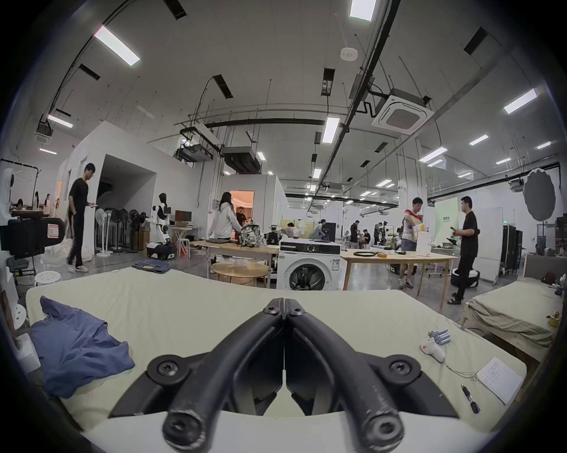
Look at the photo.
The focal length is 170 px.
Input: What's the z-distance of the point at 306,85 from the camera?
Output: The camera is 153.6 inches from the point at 306,85.
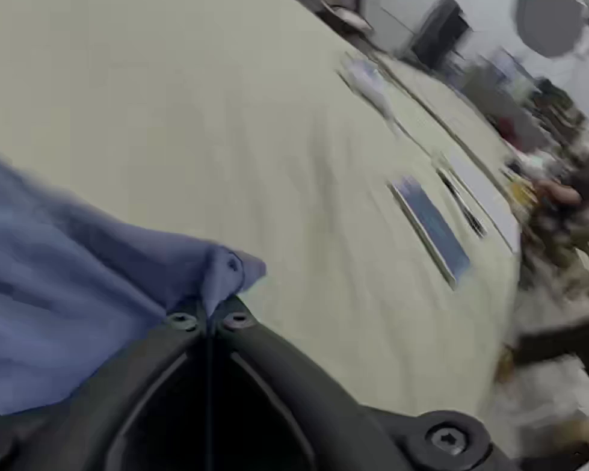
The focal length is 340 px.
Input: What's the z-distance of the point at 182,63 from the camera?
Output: The camera is 12.3 inches from the point at 182,63.
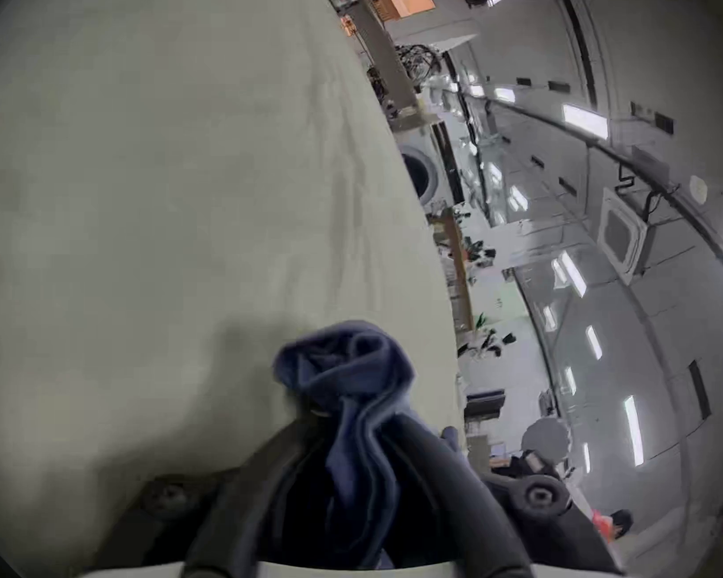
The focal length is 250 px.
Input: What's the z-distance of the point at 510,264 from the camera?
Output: The camera is 265.1 inches from the point at 510,264.
